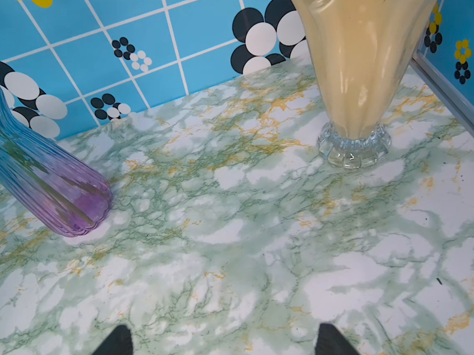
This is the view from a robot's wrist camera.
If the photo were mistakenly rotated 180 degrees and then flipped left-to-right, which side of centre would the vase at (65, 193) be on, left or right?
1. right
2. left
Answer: 2
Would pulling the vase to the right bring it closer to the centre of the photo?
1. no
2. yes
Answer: 2
